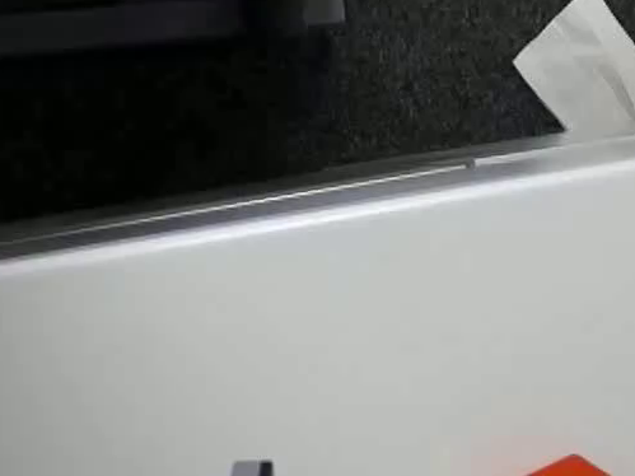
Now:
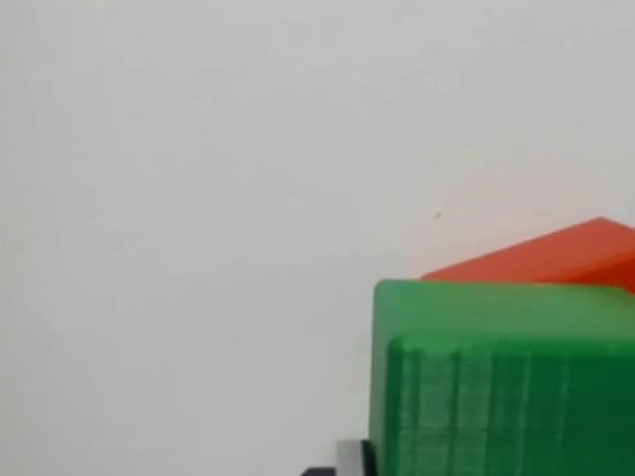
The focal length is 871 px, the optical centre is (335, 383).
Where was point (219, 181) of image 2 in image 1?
[322, 460]
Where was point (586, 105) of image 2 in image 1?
[558, 385]
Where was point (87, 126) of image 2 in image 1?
[229, 435]
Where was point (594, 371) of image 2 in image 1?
out of view
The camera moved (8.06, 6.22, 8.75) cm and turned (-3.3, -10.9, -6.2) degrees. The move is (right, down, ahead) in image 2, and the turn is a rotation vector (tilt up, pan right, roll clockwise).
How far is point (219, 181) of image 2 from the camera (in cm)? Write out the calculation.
In image 1: (322, 460)
Lens distortion: small
Corrected for the turn = (322, 460) rotated by (3.3, 10.9, 6.2) degrees = (483, 418)
Disparity in x = 483 - 219 = 264 px
Pixels from centre = 483 - 335 = 148 px
Depth = (focal length × move right - pixels from centre × move ahead) / disparity = (871 × 8.06 - 148 × 8.75) / 264 = (7020.26 - 1295) / 264 = 5725.26 / 264 = 21.7 cm
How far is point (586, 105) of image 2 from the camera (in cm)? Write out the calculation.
In image 1: (558, 385)
Lens distortion: small
Corrected for the turn = (558, 385) rotated by (3.3, 10.9, 6.2) degrees = (747, 368)
Disparity in y = 368 - 105 = 263 px
Pixels from centre = 368 - 383 = -15 px
Depth = (focal length × move down - pixels from centre × move ahead) / disparity = (871 × 6.22 - (-15) × 8.75) / 263 = (5417.62 - (-131.25)) / 263 = 5548.87 / 263 = 21.1 cm
